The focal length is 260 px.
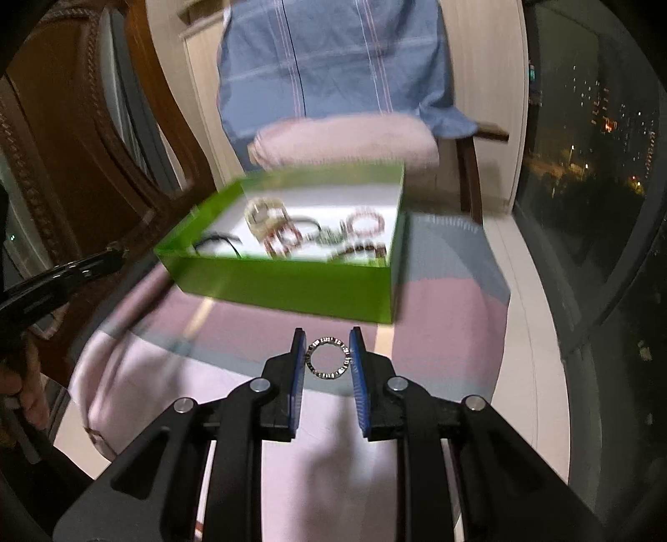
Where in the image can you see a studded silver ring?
(327, 358)

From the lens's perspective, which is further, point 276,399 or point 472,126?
point 472,126

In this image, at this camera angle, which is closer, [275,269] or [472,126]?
[275,269]

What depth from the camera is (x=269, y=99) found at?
0.84 metres

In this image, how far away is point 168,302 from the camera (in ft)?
0.97

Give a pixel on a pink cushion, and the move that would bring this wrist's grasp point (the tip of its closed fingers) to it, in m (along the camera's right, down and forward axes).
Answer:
[345, 139], offset (0.028, -0.277, 0.296)

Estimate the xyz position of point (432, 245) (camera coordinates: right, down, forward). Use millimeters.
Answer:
(119, -29, 280)

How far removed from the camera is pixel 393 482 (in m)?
0.12

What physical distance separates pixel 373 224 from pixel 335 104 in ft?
2.51

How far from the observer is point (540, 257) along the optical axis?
2.428ft

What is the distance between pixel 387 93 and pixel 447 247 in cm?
82.3

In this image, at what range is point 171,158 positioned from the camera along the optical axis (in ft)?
3.48

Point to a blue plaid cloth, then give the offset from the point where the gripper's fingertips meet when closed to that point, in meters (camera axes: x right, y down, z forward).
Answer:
(333, 58), offset (0.014, -0.849, 0.599)

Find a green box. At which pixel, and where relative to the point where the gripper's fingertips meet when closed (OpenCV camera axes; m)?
[291,287], offset (-0.034, -0.022, 0.093)

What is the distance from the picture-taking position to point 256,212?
0.37 metres

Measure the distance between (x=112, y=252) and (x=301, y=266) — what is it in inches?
6.41

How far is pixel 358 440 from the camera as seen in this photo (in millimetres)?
153

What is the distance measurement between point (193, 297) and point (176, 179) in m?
1.18

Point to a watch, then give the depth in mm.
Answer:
[267,214], 388 mm

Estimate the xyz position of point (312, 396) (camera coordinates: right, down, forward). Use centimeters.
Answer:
(-1.4, 9.8, 18.4)

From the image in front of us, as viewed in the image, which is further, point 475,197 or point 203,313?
point 475,197

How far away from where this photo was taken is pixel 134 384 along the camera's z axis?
203mm
